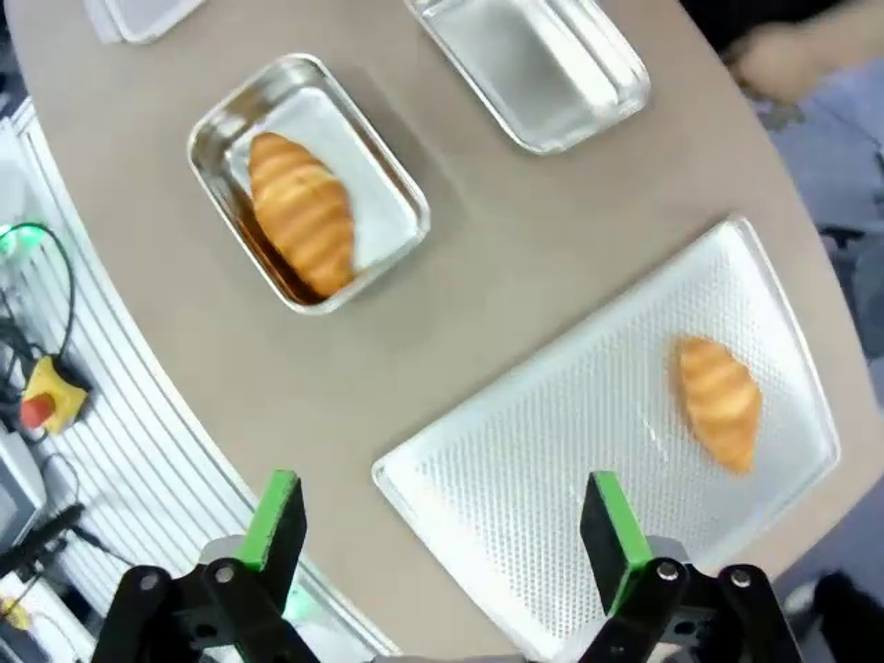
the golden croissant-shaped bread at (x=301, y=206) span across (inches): 3
